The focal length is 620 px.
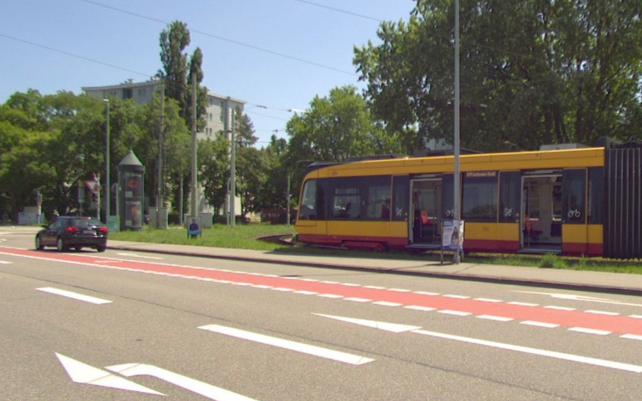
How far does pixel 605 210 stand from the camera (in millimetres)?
16306

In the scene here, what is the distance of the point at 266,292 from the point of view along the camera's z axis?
11898mm

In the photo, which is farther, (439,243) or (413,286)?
(439,243)

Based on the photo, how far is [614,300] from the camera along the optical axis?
1083 cm

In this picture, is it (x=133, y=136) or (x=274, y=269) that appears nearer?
(x=274, y=269)

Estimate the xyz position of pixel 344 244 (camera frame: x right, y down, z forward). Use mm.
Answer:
(927, 1575, 22874)

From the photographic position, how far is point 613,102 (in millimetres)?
35488

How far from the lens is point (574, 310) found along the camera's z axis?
9.38m

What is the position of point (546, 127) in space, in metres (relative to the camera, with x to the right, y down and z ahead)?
(12.65, -4.02, 33.48)

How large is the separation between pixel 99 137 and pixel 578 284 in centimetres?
7600

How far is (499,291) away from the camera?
1239 centimetres

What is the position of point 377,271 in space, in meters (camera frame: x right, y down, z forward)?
(1.59, 1.89, 17.01)

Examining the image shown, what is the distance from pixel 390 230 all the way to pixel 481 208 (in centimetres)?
340

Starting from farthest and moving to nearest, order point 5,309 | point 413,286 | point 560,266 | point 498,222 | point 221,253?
point 221,253, point 498,222, point 560,266, point 413,286, point 5,309

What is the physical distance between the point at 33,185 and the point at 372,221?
68.6m

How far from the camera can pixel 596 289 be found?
12.2 meters

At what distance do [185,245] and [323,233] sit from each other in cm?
896

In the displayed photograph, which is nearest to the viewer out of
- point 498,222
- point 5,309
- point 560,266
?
point 5,309

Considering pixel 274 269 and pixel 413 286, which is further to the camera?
pixel 274 269

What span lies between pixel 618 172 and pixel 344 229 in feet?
32.7

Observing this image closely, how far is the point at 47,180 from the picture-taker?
262 feet

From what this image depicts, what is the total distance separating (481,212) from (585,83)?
13861 mm

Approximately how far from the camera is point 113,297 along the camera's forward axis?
1126 centimetres
